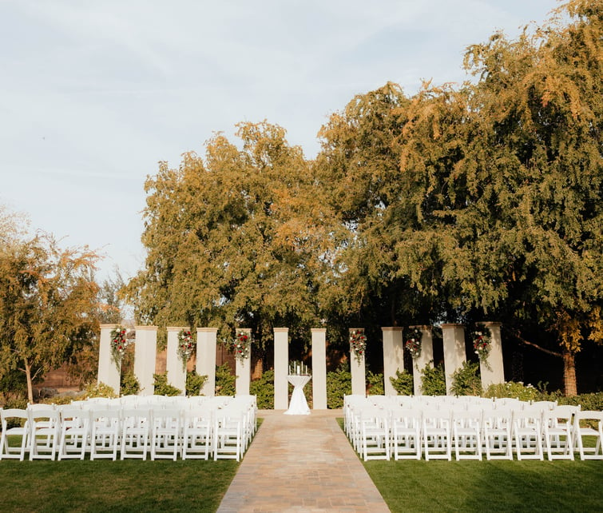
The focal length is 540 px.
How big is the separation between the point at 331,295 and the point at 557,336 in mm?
7485

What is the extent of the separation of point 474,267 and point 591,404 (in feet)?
14.2

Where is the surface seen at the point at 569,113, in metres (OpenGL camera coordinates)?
(5.99, 3.18, -12.12)

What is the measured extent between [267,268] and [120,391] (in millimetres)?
6535

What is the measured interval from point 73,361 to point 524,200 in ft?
45.7

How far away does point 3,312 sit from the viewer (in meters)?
15.7

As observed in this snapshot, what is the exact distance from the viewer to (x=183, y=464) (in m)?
8.66

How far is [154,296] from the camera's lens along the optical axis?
2172cm

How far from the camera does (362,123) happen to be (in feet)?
59.1

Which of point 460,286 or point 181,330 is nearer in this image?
point 460,286

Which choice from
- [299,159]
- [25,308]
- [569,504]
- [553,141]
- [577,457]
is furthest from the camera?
[299,159]

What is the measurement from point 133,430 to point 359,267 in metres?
8.30

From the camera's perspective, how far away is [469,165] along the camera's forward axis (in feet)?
43.1

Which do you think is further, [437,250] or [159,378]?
[159,378]

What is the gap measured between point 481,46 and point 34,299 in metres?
14.6

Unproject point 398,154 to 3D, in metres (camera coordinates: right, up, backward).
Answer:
(3.01, 3.17, -16.92)

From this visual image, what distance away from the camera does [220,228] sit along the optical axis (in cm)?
2088

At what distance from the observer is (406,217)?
15.6 meters

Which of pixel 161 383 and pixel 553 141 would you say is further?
pixel 161 383

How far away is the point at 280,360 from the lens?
18031mm

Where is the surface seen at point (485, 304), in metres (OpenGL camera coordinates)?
(4.56, -1.18, -13.48)

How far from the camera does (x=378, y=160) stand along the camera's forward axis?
1777 cm

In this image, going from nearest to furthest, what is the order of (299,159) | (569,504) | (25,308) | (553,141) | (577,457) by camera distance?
(569,504), (577,457), (553,141), (25,308), (299,159)
